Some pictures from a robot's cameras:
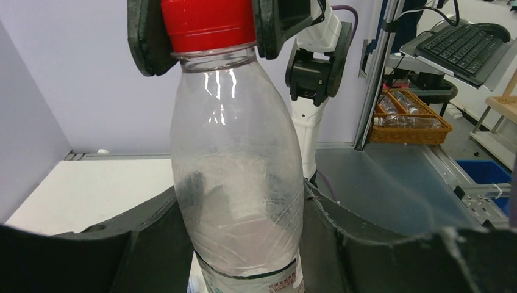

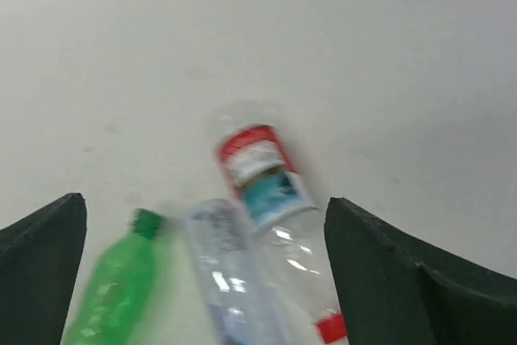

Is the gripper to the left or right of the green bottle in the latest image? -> Right.
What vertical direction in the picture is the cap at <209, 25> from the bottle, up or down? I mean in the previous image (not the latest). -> Up.
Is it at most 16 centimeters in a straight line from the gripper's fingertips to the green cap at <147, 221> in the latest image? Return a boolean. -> False
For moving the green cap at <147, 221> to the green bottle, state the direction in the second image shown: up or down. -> Down.
